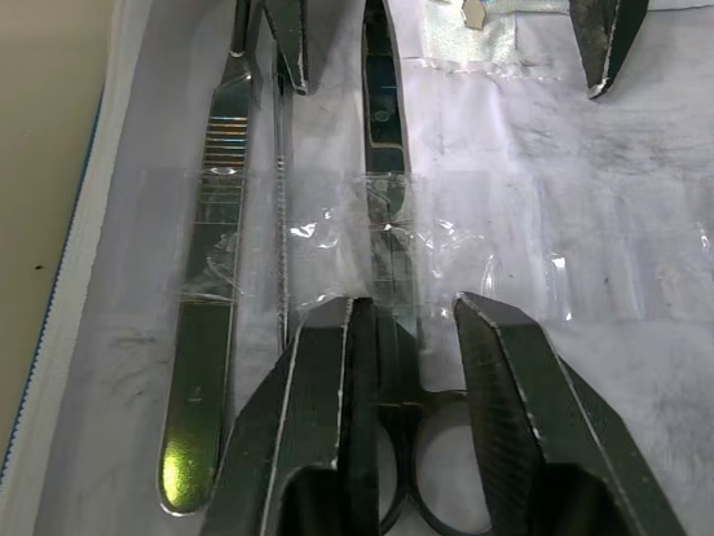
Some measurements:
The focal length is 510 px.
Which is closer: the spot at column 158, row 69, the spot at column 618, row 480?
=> The spot at column 618, row 480
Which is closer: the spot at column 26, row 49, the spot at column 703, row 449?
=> The spot at column 703, row 449
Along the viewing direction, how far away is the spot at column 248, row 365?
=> 0.095 m
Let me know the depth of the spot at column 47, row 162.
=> 0.110 m
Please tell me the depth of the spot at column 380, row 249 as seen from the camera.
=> 0.104 m
